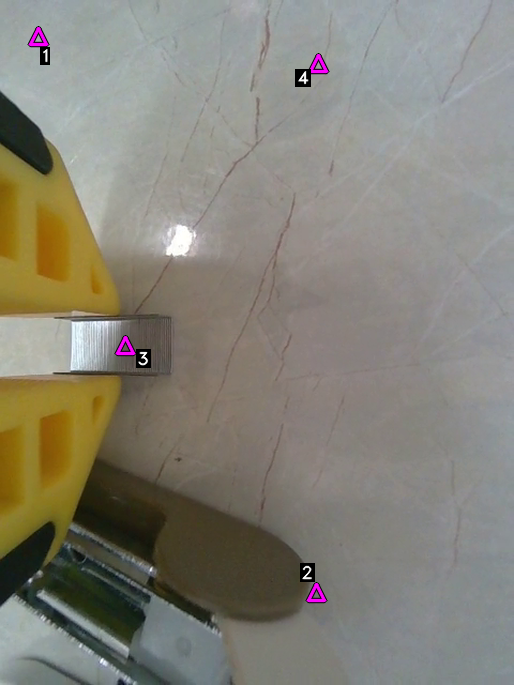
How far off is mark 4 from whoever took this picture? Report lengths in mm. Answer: 86 mm
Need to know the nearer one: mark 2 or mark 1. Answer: Mark 2
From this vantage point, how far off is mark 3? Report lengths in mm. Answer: 92 mm
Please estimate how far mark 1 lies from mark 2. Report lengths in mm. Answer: 147 mm
